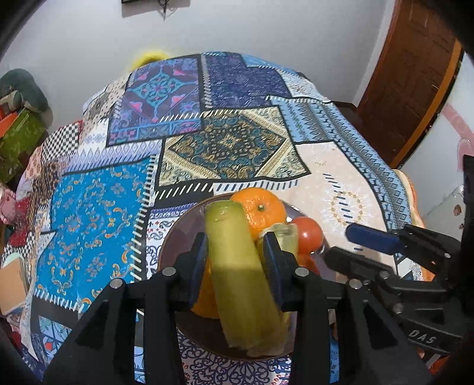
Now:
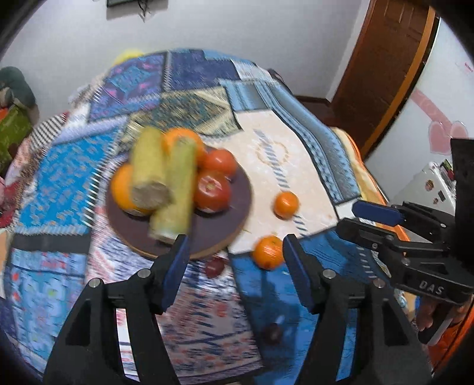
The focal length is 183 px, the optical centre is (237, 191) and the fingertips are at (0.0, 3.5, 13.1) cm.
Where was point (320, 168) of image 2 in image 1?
[388, 225]
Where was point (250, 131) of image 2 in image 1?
[318, 174]
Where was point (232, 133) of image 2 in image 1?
[299, 177]
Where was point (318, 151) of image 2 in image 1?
[387, 203]
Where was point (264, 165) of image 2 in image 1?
[339, 225]
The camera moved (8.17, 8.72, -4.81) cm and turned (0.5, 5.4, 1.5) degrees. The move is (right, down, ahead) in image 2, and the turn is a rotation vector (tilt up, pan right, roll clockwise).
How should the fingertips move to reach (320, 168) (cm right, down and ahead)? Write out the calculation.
In image 1: (388, 225)
Lens distortion: too large to triangulate
Depth by eye ≈ 28.1 cm
Right of the camera ≈ 13.7 cm
Down from the camera ≈ -3.7 cm
Offset = (right, down, depth) - fingertips = (13.7, -3.7, 28.1) - (0.0, 3.5, 13.1) = (13.7, -7.2, 15.0) cm
Between the fingers? no
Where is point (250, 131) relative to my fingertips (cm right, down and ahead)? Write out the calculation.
In image 1: (318, 174)
Lens distortion: too large to triangulate
Depth by eye ≈ 33.2 cm
Right of the camera ≈ 2.4 cm
Down from the camera ≈ -11.3 cm
Offset = (right, down, depth) - fingertips = (2.4, -11.3, 33.2) - (0.0, 3.5, 13.1) = (2.4, -14.8, 20.1) cm
Between the fingers? no
